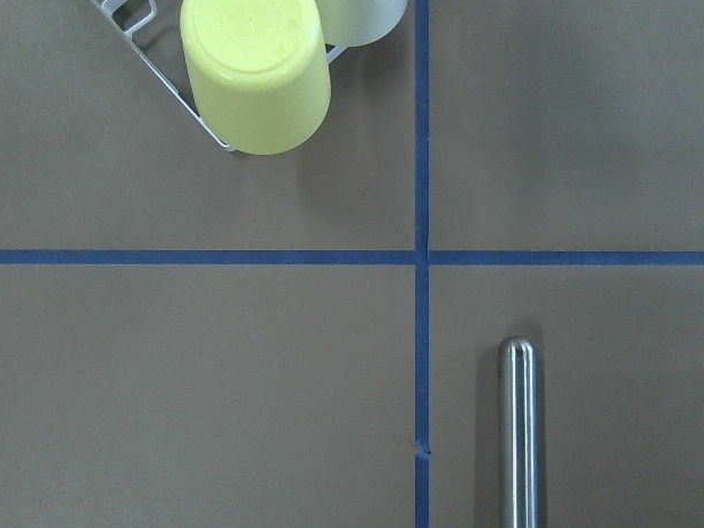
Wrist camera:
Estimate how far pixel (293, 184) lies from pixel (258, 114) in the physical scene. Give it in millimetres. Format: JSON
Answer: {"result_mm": 133}
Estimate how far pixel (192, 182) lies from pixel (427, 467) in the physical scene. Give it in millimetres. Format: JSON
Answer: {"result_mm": 258}
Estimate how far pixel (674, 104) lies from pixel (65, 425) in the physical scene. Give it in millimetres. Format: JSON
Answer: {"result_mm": 486}
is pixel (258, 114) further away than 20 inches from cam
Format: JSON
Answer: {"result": false}
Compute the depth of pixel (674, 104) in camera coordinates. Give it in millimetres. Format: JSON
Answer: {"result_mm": 377}
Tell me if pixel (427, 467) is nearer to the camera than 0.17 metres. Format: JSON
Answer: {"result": false}
